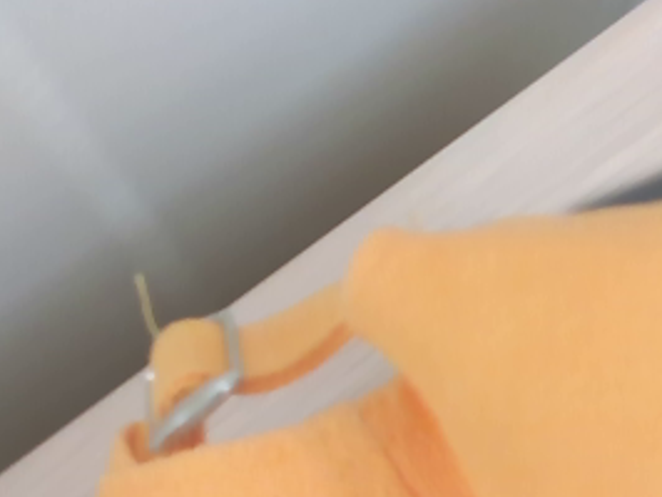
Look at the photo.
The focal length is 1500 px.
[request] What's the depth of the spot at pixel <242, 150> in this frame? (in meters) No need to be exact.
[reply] I'd estimate 0.52 metres.
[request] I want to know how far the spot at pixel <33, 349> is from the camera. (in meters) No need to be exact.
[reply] The spot at pixel <33, 349> sits about 0.56 metres away.
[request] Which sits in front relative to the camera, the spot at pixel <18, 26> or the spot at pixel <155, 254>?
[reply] The spot at pixel <18, 26> sits closer.
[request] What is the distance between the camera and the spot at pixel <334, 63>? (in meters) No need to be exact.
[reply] About 0.50 metres from the camera.
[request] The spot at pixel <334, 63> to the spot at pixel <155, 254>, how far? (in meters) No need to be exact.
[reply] Straight line: 0.10 metres.
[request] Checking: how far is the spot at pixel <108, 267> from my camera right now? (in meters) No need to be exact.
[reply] That's 0.54 metres.
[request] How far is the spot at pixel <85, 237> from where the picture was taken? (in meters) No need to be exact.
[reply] About 0.50 metres.
